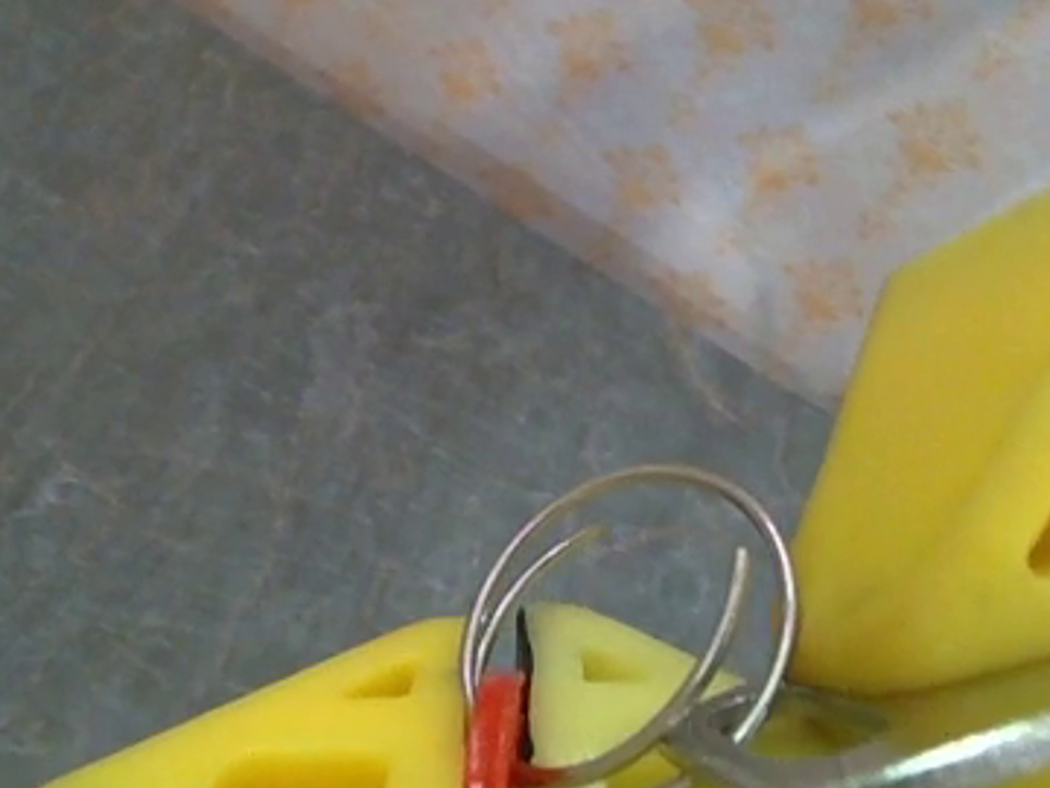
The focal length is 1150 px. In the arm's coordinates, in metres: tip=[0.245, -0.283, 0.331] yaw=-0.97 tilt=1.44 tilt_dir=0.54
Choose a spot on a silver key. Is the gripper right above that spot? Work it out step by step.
Silver key: pixel (963, 754)
Spot straight below the gripper: below the image
Offset right in the image ≈ 0.009 m
Offset up in the image ≈ -0.026 m, after correcting for the viewing angle (in raw pixels, the point is above the landing spot)
Image right, in the arm's axes = (cos(yaw), sin(yaw)) = (cos(-0.97), sin(-0.97)) = (0.565, -0.825)
Image up, in the arm's axes = (-sin(yaw), cos(yaw)) = (0.825, 0.565)
Move = offset right · image right + offset up · image up = 0.009 · (0.565, -0.825) + (-0.026) · (0.825, 0.565) = (-0.016, -0.022) m
New position = tip + move = (0.245, -0.283) + (-0.016, -0.022) = (0.229, -0.305) m
Distance to move = √((-0.016)² + (-0.022)²) = 0.027 m
Lined up (within 0.02 m)? 0.027 ≥ 0.02, so no
